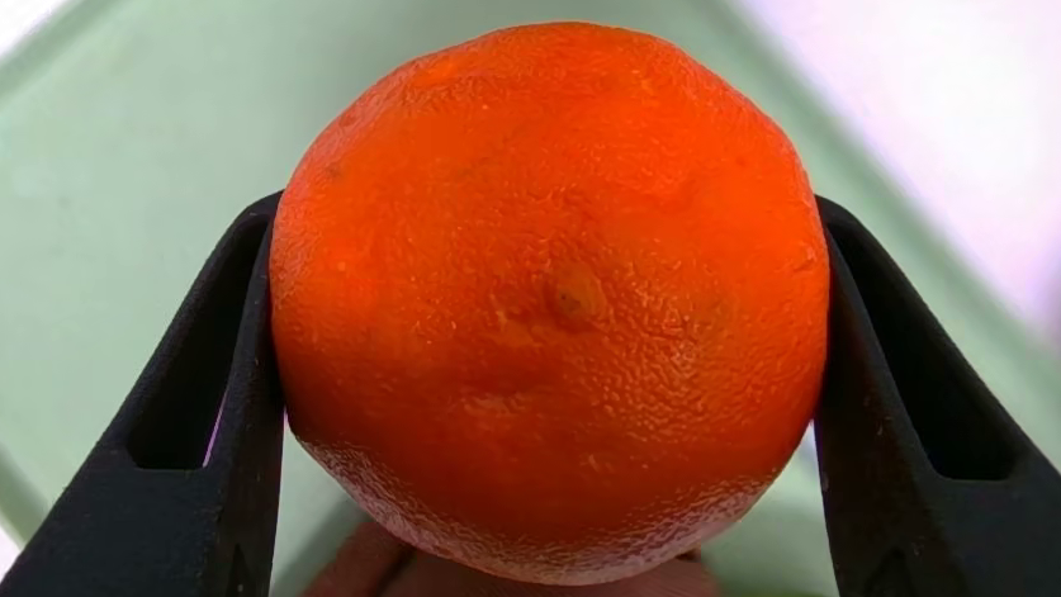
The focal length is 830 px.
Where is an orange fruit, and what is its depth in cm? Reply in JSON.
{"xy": [550, 259], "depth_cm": 8.0}
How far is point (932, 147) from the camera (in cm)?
26.6
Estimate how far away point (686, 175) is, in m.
0.085
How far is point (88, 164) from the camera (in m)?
0.259
